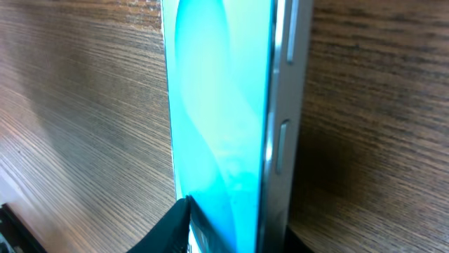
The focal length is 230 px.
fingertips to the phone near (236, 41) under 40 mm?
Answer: No.
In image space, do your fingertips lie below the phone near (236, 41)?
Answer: Yes.
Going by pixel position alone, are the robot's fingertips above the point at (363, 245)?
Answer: Yes.
